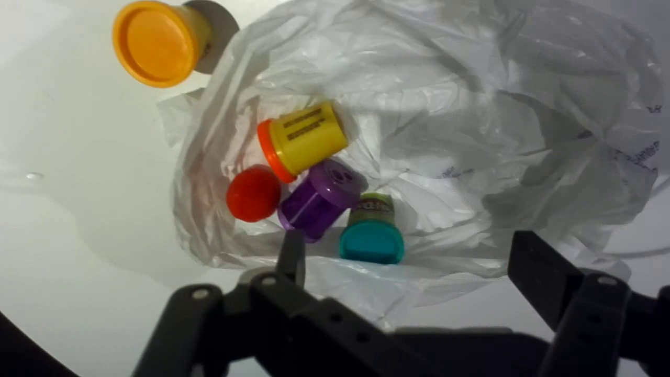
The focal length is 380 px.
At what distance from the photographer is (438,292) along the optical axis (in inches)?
12.76

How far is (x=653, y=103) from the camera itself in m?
0.245

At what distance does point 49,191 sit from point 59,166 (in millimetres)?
34

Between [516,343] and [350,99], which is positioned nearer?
[516,343]

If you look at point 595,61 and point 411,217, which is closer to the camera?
point 595,61

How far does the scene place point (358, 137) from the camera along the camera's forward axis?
305 millimetres

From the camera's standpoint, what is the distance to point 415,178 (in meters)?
0.318

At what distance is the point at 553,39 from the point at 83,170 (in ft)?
1.256

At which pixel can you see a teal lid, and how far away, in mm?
[371,237], 294 mm

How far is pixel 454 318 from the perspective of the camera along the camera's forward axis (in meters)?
0.413

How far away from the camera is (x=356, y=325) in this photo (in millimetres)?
89

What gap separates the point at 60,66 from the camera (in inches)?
11.86

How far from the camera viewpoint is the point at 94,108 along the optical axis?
0.317 m

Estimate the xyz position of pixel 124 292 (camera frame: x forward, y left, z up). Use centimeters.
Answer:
(42.8, 23.6, -11.4)

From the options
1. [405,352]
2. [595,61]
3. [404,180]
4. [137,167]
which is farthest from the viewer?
[137,167]

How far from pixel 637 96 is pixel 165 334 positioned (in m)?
0.283

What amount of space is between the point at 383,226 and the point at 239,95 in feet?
0.458

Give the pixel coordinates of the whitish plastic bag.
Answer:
[460, 99]

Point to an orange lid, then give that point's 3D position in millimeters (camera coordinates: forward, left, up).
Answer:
(271, 152), at (271, 46, 27)

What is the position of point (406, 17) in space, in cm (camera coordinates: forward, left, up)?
(21.5, -3.9, 9.7)

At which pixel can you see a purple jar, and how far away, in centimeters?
(319,201), 30.1 centimeters
